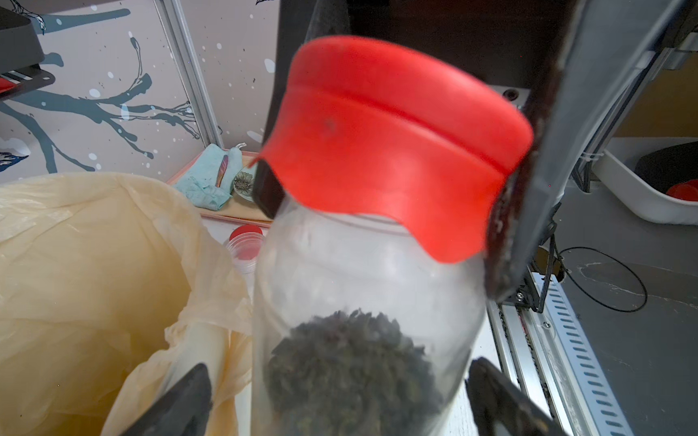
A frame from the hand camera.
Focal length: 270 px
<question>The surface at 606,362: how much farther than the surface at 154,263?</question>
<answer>16.2 cm.</answer>
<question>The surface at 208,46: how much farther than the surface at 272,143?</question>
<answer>61.2 cm.</answer>
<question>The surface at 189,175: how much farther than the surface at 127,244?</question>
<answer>45.0 cm.</answer>
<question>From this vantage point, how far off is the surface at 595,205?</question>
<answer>66.3 cm.</answer>
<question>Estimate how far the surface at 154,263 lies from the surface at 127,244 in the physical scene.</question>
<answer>2.7 cm.</answer>
